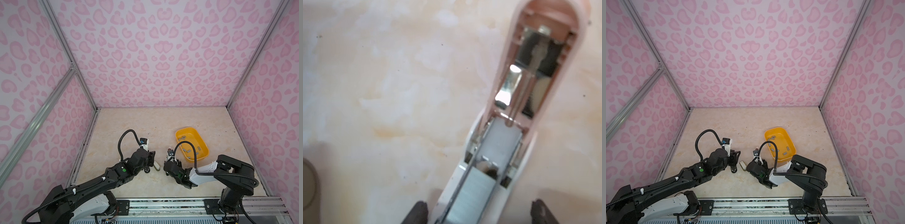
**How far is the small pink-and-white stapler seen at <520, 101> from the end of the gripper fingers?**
2.0 in.

